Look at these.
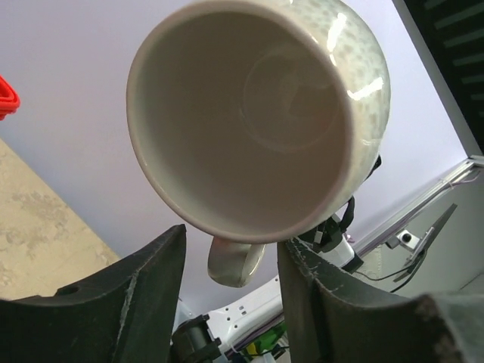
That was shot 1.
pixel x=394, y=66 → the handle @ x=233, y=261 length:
81.3 centimetres
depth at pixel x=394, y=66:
75.5 centimetres
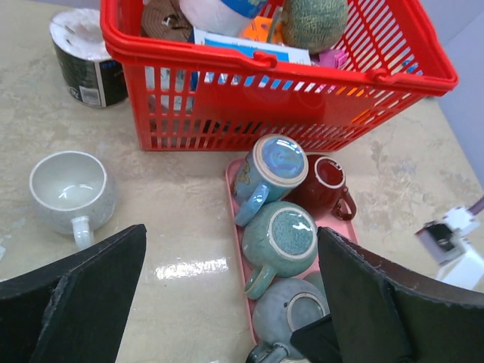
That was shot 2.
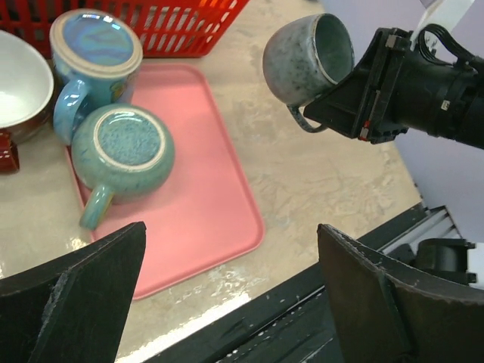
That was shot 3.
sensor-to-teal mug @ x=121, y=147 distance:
29.1 centimetres
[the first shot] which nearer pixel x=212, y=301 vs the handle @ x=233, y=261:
the handle @ x=233, y=261
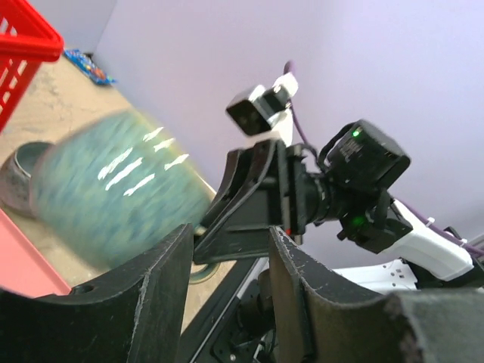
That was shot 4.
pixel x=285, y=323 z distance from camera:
9.2 centimetres
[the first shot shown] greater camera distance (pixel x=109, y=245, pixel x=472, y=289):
pixel x=472, y=289
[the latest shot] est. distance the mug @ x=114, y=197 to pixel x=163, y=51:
69.9 centimetres
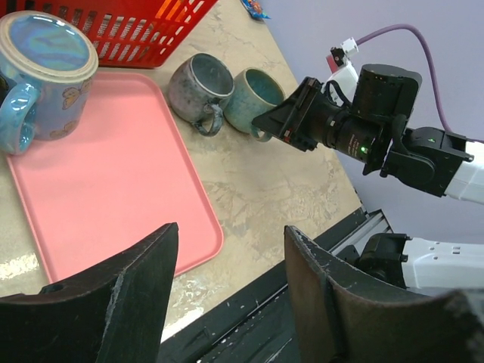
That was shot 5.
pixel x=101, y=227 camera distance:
34.7 centimetres
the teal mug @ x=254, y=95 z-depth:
48.7 centimetres
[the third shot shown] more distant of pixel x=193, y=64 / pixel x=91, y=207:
pixel x=193, y=64
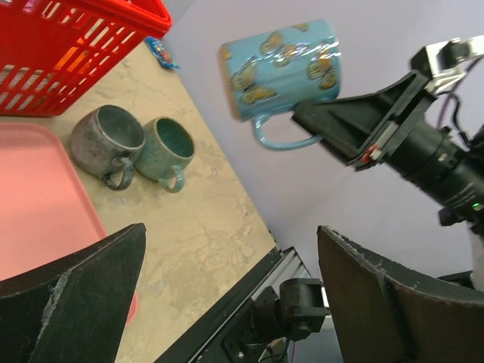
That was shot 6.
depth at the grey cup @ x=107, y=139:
40.0 centimetres
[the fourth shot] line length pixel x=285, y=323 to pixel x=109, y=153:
14.5 centimetres
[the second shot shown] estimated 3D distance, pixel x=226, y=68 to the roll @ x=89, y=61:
22.1 centimetres
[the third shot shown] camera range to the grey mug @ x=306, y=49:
30.3 centimetres
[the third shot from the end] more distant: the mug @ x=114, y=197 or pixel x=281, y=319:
the mug @ x=114, y=197
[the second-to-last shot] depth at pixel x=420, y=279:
41.7 centimetres
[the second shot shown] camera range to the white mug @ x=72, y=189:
40.5 centimetres
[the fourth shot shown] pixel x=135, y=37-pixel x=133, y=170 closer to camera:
pixel x=133, y=170
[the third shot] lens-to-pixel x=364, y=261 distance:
9.6 centimetres
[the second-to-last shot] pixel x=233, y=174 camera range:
51.1 centimetres
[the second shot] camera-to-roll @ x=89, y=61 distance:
38.9 centimetres
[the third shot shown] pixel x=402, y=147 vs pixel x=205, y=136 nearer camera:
pixel x=205, y=136
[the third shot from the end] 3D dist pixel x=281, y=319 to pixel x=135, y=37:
87.1 centimetres
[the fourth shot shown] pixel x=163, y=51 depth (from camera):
76.3 centimetres
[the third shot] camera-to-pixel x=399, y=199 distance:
62.0 centimetres
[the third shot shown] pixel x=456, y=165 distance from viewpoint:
63.0 centimetres
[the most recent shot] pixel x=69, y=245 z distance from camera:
37.2 centimetres
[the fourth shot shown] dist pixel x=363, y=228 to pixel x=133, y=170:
25.2 centimetres
